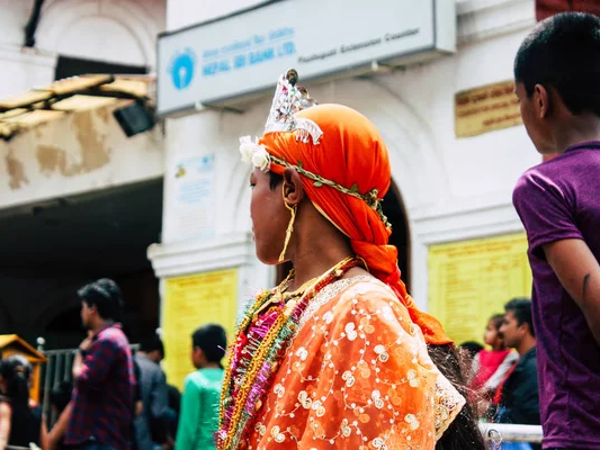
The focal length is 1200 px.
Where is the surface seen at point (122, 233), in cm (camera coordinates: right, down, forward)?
(-233, 11, 1571)

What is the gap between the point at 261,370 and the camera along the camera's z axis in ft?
8.44

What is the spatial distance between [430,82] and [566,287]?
259 inches

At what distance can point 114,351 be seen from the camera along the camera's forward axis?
21.9 ft

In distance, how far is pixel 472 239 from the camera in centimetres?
848

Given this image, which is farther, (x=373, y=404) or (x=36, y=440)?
(x=36, y=440)

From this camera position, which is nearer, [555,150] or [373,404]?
[373,404]

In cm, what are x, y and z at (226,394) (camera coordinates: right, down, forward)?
(-16, 38, 267)

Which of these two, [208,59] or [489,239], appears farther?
[208,59]

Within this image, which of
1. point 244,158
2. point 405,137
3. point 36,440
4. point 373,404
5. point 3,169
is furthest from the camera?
point 3,169

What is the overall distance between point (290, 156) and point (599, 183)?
2.26ft

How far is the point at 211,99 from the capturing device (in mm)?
10328

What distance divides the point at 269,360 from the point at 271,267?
24.3ft

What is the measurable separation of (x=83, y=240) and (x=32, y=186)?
125 inches

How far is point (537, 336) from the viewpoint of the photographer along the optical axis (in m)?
2.67

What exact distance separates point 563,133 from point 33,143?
35.1ft

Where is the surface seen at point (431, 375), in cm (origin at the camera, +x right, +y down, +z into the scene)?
(26, 30, 241)

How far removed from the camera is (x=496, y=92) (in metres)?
8.49

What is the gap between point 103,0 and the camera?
1467cm

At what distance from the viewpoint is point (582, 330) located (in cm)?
258

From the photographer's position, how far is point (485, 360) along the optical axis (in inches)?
274

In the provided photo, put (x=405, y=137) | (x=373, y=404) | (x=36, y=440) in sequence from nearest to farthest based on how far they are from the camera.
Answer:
(x=373, y=404) → (x=36, y=440) → (x=405, y=137)

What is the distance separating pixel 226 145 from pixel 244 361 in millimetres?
7961
